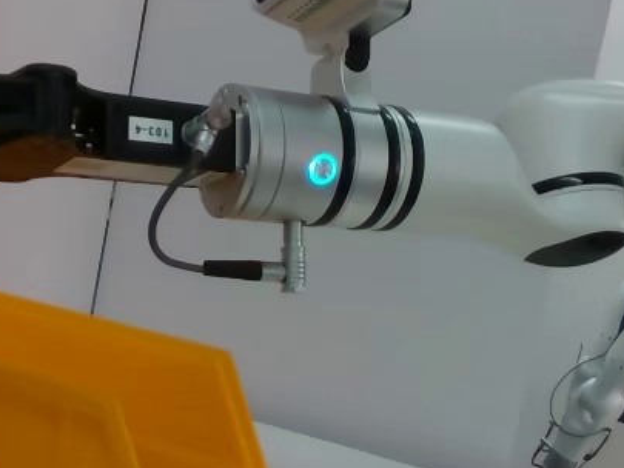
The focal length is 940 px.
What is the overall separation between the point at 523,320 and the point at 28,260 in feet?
1.366

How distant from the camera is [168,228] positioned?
874 millimetres

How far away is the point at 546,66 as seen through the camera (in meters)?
0.795

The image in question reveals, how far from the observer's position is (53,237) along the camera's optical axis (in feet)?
2.601

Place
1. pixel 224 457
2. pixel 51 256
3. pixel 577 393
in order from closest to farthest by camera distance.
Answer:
pixel 224 457 → pixel 51 256 → pixel 577 393

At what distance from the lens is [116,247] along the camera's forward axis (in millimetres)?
886

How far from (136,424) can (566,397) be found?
1.576 m

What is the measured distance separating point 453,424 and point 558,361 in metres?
1.711

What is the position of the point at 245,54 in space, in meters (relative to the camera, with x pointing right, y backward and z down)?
(-0.060, -0.851, -0.162)

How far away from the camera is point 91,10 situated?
781 millimetres

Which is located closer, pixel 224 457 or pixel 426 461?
pixel 224 457

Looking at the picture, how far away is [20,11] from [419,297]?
0.401 metres

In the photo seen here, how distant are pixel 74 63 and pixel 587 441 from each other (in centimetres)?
143.7

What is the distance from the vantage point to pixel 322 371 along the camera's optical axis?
2.762ft

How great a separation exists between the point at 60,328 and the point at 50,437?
0.143 m

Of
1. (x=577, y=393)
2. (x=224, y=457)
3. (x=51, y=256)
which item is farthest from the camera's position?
(x=577, y=393)

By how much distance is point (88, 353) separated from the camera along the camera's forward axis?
52.9 cm

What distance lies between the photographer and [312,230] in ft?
2.763

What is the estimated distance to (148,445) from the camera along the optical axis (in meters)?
0.519

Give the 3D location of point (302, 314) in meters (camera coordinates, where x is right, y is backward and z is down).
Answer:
(-0.008, -0.845, 0.073)

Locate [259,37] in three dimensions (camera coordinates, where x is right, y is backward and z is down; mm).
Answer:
(-47, -848, -177)

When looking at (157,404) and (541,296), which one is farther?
(541,296)

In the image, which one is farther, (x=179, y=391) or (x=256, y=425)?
(x=256, y=425)
